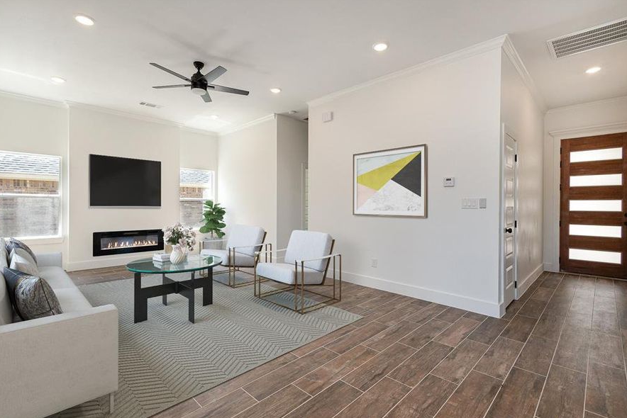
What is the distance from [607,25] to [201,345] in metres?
4.95

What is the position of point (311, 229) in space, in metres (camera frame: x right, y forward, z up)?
(-0.03, 5.33, -0.37)

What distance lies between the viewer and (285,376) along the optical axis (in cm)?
216

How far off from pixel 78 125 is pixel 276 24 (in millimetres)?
4717

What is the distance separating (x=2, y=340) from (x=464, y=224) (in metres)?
3.90

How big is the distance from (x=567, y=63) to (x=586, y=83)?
3.33 feet

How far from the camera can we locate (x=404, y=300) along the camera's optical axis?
385cm

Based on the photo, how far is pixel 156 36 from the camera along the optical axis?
3247 mm

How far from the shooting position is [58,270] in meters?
3.62

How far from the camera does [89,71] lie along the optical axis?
4129mm

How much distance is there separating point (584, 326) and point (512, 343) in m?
1.08

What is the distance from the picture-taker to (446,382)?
2.10m

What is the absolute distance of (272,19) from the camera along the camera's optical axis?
2.96m

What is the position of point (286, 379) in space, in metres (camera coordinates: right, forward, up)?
(-0.19, 2.12, -1.20)

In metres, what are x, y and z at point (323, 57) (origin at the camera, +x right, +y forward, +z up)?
(0.13, 3.70, 1.88)

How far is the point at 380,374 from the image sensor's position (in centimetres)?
218

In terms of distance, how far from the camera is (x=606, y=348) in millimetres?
2630

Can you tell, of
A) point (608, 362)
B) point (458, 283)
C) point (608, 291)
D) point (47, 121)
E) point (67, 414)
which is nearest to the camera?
point (67, 414)

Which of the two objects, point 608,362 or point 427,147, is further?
point 427,147

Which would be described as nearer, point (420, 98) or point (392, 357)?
point (392, 357)

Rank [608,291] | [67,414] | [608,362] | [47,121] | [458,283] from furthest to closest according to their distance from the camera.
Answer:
[47,121] → [608,291] → [458,283] → [608,362] → [67,414]

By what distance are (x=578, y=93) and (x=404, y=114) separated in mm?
3150

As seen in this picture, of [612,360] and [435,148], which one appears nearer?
[612,360]
